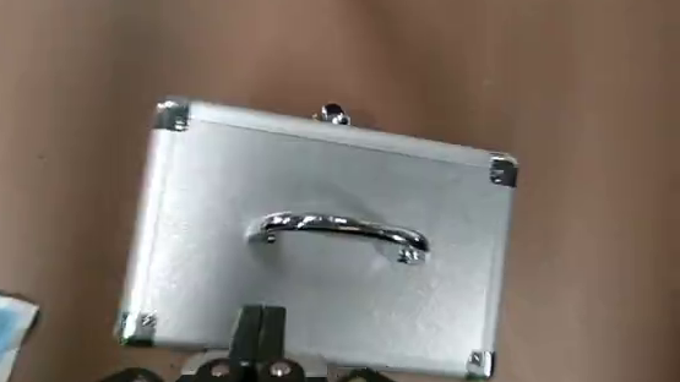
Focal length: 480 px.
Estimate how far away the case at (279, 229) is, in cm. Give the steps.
Physical span ≈ 23.7 cm
Opposite edges: (139, 215), (503, 252)
Span in the image = √((503 - 139)² + (252 - 215)²) = 366 px
Depth = focal length · physical span / span in the image = 480 · 23.7 / 366 = 31.1 cm
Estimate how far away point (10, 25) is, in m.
0.43
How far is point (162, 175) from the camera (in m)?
0.29
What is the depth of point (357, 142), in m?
0.31
